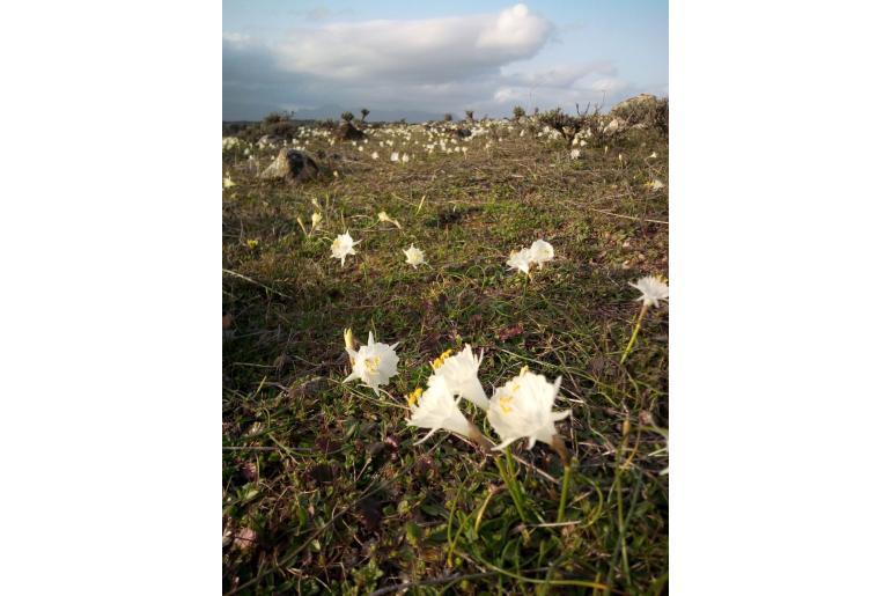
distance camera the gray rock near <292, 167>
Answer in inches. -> approximately 85.4 in
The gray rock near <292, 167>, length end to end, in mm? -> approximately 190 mm
